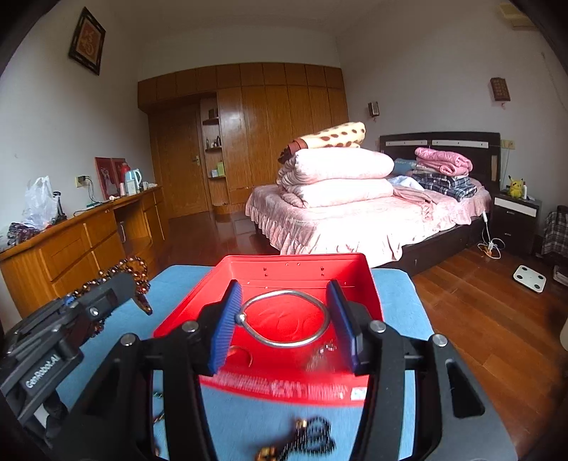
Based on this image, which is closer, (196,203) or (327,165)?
(327,165)

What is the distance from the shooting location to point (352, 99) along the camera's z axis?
10.710 ft

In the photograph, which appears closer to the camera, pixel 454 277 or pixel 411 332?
pixel 411 332

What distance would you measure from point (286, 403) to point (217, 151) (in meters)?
3.68

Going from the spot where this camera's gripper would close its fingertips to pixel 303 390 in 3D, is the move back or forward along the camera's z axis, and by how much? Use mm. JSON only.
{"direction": "forward", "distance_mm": 32}

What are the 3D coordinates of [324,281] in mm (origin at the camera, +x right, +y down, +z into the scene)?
(69, 85, 370)

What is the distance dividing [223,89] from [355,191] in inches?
116.48

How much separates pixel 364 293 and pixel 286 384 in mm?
194

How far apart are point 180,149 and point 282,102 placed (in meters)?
1.94

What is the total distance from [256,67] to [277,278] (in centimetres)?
376.5

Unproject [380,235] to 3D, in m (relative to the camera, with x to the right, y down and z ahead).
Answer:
(0.467, 0.014, 0.999)

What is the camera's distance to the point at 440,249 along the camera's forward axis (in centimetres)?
120.2

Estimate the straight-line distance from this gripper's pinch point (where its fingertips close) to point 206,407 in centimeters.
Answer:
18.2

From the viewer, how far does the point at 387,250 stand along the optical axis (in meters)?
1.00

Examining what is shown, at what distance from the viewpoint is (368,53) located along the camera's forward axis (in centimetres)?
243.2

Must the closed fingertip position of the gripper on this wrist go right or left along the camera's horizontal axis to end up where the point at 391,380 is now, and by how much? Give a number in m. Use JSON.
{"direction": "right", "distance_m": 0.030}

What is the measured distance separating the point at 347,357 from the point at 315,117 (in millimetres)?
3932

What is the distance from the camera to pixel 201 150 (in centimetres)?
348.8

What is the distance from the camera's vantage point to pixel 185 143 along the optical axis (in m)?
3.37

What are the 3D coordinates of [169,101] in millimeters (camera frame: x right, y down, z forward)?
(-1869, -2127, 2701)

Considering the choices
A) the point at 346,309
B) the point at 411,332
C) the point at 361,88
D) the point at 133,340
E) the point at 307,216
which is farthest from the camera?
the point at 361,88

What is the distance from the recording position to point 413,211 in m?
1.08

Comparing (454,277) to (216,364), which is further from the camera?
(454,277)

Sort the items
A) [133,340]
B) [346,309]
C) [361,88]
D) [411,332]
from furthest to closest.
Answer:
[361,88]
[411,332]
[346,309]
[133,340]

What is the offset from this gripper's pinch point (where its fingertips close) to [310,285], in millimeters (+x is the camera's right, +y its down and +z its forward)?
(45, 57, 247)

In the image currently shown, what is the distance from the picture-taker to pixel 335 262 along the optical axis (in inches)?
14.08

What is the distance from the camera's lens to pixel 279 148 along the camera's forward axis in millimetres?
3389
